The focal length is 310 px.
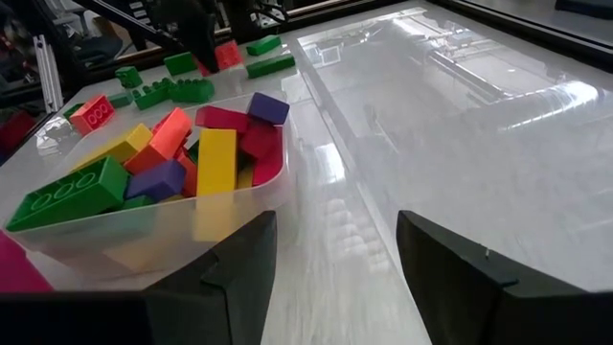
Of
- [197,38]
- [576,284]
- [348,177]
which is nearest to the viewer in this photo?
[576,284]

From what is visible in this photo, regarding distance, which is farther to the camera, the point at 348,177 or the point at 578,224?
the point at 348,177

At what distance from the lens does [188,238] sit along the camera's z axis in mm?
209

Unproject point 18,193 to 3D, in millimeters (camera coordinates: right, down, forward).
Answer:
(-336, 23, 370)

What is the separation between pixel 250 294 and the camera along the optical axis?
72 millimetres

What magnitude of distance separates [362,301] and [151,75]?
2.018 ft

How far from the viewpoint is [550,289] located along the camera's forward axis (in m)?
0.056

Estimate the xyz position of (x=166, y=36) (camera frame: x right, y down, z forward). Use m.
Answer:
(-0.279, -0.280, 0.641)

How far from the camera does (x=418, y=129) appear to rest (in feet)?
0.995

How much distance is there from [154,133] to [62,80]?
53.4 cm

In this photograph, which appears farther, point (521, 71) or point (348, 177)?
point (521, 71)

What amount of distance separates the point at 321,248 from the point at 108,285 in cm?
16.1

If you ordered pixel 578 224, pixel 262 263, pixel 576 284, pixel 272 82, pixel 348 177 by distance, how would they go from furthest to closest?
pixel 272 82, pixel 348 177, pixel 578 224, pixel 576 284, pixel 262 263

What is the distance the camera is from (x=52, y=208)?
0.199m

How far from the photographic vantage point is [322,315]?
0.182 m

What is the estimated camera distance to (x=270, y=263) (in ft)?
0.299

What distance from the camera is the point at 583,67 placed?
12.87 inches

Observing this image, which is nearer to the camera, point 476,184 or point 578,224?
point 578,224

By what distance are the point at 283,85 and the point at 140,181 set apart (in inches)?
10.78

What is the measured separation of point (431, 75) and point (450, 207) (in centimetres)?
22.2

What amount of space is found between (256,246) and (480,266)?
0.164 ft

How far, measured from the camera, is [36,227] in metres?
0.191

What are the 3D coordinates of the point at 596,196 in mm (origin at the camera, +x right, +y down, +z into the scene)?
(192, 15, 204)
